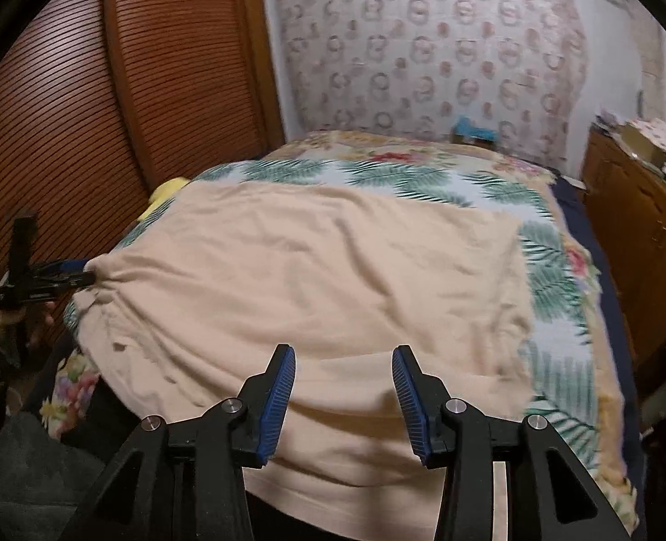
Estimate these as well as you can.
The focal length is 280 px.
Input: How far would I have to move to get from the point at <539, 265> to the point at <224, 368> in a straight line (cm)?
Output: approximately 26.4 centimetres
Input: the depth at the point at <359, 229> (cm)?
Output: approximately 27.4 centimetres
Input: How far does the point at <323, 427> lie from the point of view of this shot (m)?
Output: approximately 0.137 metres
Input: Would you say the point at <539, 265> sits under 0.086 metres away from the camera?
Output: nope
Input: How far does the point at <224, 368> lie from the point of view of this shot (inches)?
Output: approximately 6.8 inches
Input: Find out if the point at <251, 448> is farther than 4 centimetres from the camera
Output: yep
